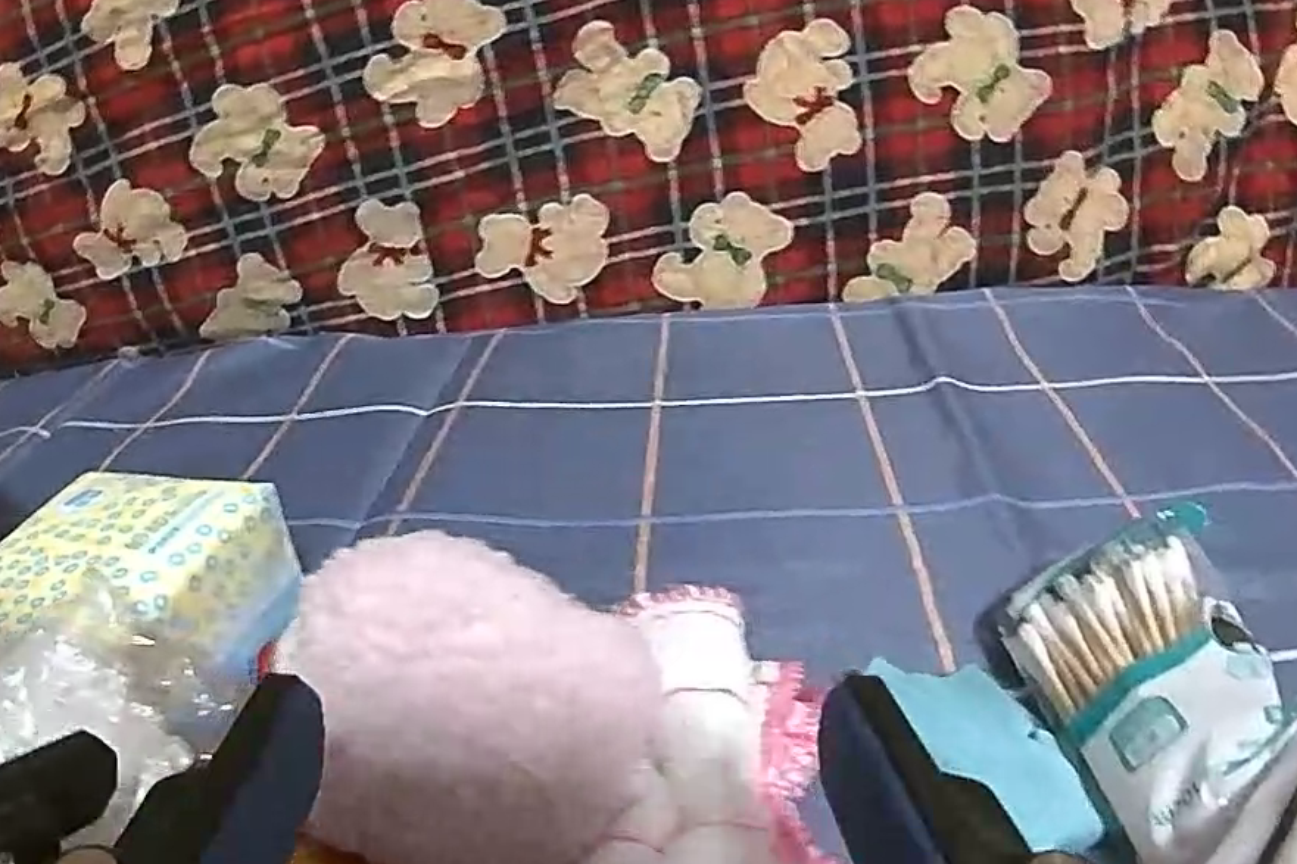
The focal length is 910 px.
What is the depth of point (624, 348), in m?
0.450
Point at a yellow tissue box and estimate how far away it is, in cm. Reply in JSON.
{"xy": [200, 558], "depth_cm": 23.4}
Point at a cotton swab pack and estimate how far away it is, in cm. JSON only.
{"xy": [1132, 645], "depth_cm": 19.3}
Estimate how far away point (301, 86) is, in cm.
43.2
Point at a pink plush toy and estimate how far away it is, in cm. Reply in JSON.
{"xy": [495, 711], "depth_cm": 15.6}
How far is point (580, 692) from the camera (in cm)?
16.8
